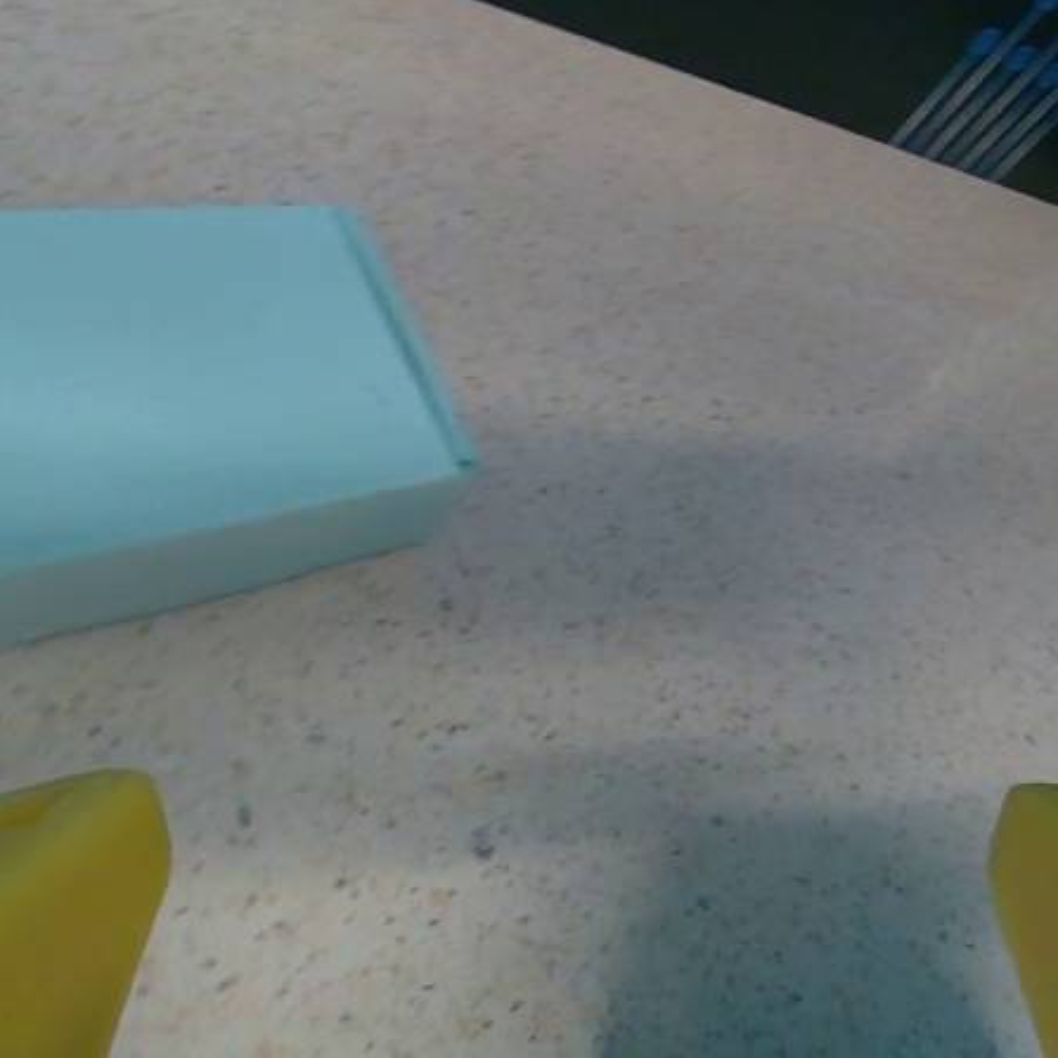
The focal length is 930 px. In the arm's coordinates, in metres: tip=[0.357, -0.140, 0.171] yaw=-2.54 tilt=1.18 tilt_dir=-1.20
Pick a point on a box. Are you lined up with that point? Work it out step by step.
Box: at (88, 417)
Going straight down, the gripper lands at: (242, 1018)
Offset right in the picture: about -0.071 m
Offset up in the picture: about 0.116 m
Picture right, in the arm's axes = (cos(yaw), sin(yaw)) = (cos(-2.54), sin(-2.54)) = (-0.824, -0.566)
Picture up, in the arm's axes = (-sin(yaw), cos(yaw)) = (0.566, -0.824)
Move = offset right * picture right + offset up * picture up = -0.071 * (-0.824, -0.566) + 0.116 * (0.566, -0.824) = (0.124, -0.055) m
New position = tip + move = (0.357, -0.140) + (0.124, -0.055) = (0.481, -0.195) m
Length of the move = sqrt(0.124^2 + (-0.055)^2) = 0.136 m
Lined up (within 0.02 m)? 0.136 >= 0.02, so no
